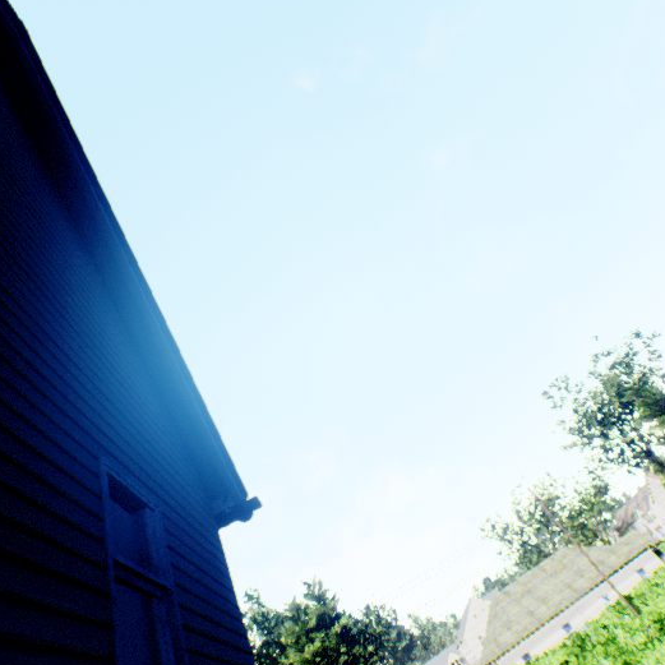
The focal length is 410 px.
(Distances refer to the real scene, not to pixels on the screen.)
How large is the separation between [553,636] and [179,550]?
163 ft

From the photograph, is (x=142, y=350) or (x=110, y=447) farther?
(x=142, y=350)

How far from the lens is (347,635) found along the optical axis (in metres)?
61.4

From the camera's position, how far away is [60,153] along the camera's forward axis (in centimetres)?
534

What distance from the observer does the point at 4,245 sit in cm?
318

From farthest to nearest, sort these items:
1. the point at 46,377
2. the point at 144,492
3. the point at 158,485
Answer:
1. the point at 158,485
2. the point at 144,492
3. the point at 46,377

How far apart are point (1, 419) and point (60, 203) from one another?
401 centimetres

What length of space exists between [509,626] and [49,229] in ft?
170

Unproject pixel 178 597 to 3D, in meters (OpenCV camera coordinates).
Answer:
(-1.26, 2.19, 3.39)

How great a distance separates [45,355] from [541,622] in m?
51.2

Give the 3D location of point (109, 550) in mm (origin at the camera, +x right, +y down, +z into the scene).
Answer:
(-1424, 1399, 2649)

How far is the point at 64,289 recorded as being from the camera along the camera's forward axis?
13.2 ft

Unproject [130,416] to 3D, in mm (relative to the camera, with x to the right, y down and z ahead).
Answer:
(-2057, 867, 4237)

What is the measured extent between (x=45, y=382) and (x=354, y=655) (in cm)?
7297

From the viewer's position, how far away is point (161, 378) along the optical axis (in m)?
5.76

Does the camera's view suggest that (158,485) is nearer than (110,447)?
No

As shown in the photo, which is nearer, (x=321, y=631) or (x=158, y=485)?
(x=158, y=485)

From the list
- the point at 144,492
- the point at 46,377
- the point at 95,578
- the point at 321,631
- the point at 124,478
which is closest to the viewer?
the point at 95,578

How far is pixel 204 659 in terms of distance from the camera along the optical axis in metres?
3.36

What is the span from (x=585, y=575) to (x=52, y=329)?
55015 millimetres

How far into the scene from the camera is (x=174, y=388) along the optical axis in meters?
5.81

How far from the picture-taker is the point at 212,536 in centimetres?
522

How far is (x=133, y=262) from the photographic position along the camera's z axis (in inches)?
221
